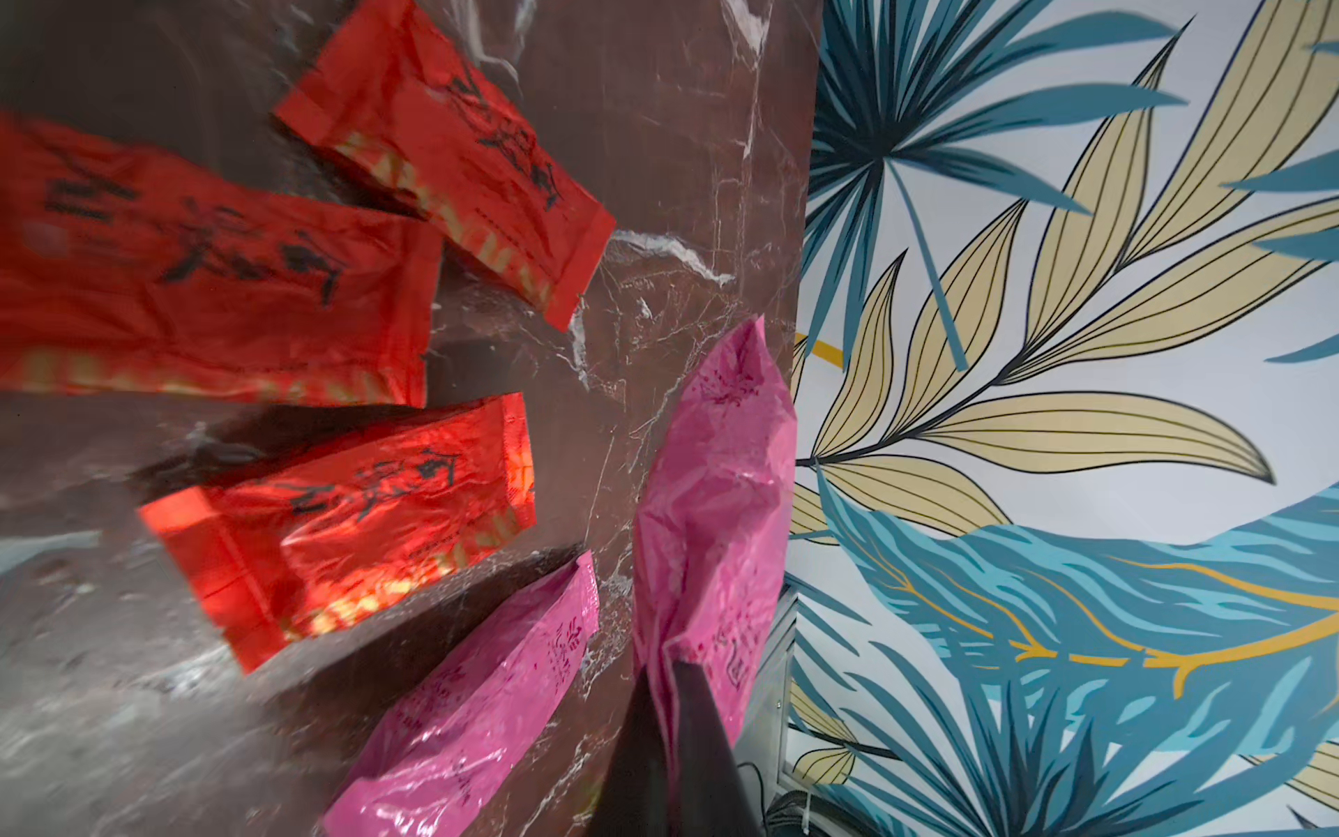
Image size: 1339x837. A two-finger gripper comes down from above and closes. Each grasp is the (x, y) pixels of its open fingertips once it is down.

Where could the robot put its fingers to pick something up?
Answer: [[345, 366], [425, 592]]

